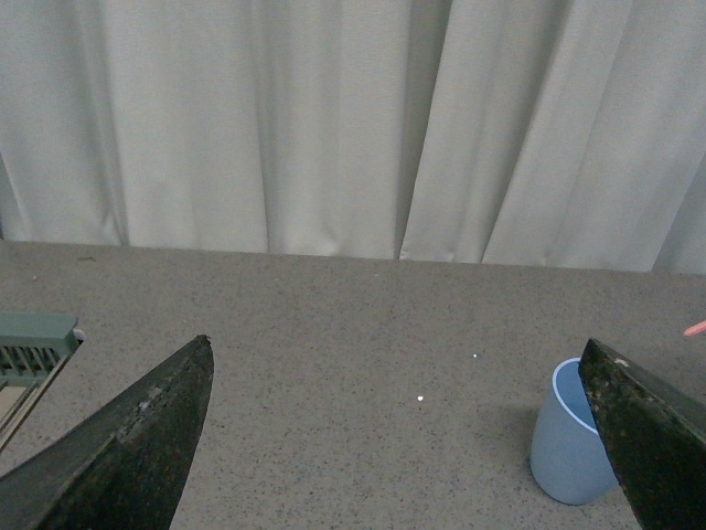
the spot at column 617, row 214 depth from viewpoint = 62.6 cm
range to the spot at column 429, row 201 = 61.2 cm
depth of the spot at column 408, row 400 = 44.2 cm
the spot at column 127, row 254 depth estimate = 64.0 cm
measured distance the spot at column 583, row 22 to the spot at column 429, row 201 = 26.7 cm
